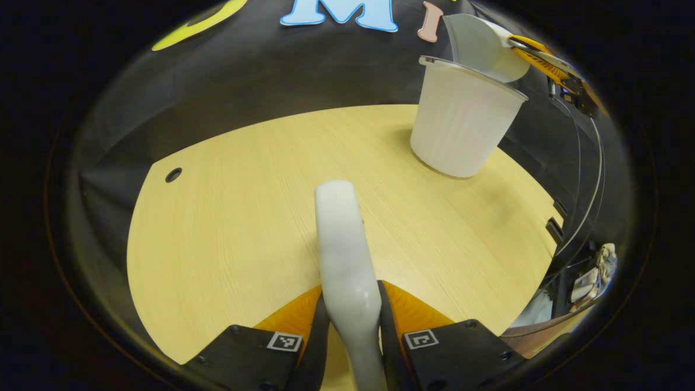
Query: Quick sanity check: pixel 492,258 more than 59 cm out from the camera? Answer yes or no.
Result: No
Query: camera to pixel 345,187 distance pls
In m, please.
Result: ~0.159 m
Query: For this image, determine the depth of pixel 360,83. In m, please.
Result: ~0.555 m
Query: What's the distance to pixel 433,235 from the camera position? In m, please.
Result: ~0.288 m
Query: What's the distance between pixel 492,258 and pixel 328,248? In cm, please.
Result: ~32.3 cm
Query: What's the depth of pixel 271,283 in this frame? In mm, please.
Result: ~218 mm
